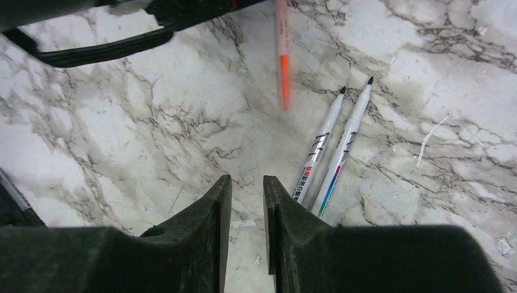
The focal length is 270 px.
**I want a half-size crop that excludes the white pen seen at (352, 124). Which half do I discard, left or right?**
right

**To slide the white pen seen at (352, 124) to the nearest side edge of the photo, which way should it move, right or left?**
right

